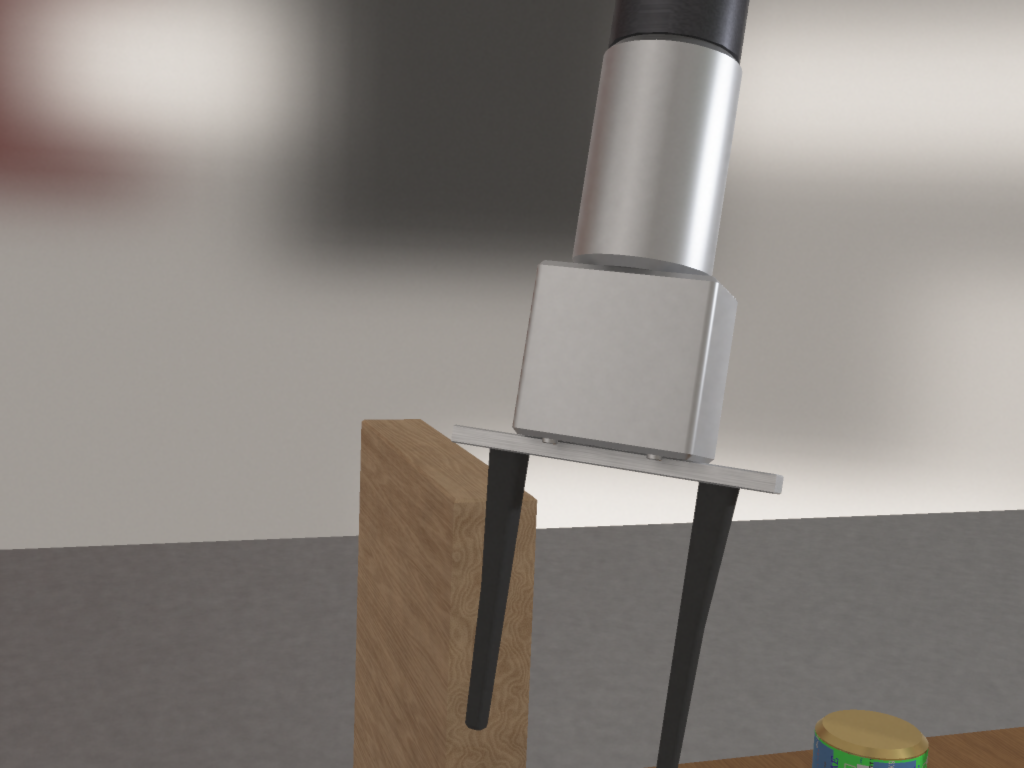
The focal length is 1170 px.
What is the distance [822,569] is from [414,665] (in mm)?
3436

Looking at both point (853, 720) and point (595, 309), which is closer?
point (595, 309)

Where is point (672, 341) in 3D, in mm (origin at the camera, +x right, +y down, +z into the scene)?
(48, -13, 354)

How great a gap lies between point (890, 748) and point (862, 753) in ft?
0.055

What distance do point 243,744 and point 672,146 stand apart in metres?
2.857

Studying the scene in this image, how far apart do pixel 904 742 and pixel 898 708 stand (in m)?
2.882

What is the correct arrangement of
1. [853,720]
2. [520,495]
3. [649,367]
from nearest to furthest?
1. [649,367]
2. [520,495]
3. [853,720]

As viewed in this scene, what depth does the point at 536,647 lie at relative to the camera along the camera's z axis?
3.730 m

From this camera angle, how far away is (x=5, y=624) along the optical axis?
3.749m

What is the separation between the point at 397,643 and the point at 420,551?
8.66 inches

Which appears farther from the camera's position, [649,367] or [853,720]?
[853,720]

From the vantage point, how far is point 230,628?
12.449 feet

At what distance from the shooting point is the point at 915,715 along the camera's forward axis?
3.300m

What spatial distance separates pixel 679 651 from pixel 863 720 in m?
0.419

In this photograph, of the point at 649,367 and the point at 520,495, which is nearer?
the point at 649,367

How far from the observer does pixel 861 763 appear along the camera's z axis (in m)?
0.683

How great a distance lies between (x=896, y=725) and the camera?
71.7 cm

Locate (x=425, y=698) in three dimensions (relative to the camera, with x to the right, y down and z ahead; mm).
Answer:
(-118, 429, 1599)

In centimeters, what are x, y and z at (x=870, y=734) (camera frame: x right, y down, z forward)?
(21.5, 21.0, 70.2)

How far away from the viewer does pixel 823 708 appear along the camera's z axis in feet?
10.906

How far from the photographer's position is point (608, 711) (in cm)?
324.3

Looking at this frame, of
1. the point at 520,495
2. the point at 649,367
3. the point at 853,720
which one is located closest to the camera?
the point at 649,367

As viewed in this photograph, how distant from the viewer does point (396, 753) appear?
1779 mm
